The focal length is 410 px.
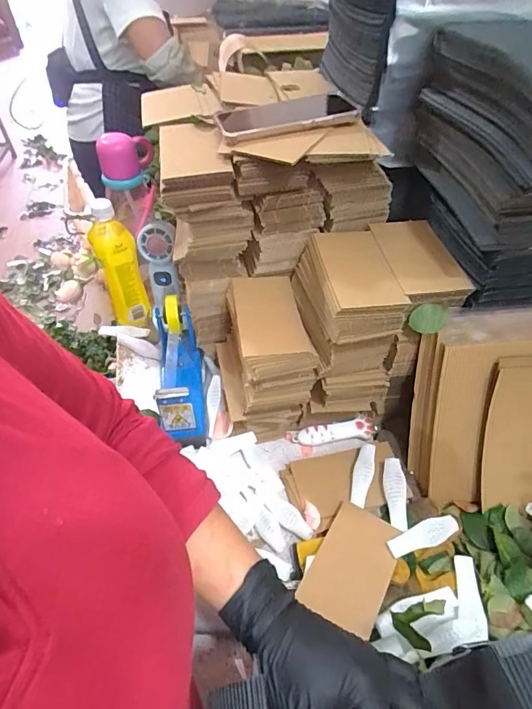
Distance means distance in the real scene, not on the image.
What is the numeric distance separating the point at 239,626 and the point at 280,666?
0.118ft

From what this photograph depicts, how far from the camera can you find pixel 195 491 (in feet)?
1.110

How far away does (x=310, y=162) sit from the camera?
1.548 ft

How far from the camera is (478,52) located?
401 millimetres

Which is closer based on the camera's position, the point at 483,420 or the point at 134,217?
the point at 483,420

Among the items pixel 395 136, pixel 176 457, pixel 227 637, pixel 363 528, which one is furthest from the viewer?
pixel 395 136

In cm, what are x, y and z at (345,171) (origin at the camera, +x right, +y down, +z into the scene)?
(9.3, -21.4, 48.2)

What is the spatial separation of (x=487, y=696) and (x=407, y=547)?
7.22 inches

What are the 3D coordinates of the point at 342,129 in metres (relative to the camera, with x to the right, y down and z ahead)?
(0.091, -0.269, 0.495)

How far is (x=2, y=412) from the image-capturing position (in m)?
0.181

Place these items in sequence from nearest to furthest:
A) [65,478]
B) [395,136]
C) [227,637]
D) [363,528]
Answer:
[65,478] < [227,637] < [363,528] < [395,136]

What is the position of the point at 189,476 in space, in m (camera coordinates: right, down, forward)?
(-0.064, 0.102, 0.347)

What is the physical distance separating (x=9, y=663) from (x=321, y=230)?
51.5 centimetres

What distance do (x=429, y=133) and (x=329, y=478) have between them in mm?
447

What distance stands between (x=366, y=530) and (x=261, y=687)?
0.842 feet

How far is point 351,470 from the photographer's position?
53.4cm

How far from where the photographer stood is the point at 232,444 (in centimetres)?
57.1

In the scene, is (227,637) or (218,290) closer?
(227,637)

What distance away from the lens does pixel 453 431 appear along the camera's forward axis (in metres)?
0.500

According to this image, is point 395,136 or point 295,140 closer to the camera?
point 295,140

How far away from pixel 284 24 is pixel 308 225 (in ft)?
7.969

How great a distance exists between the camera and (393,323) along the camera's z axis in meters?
0.460

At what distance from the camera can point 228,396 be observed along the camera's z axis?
578 millimetres
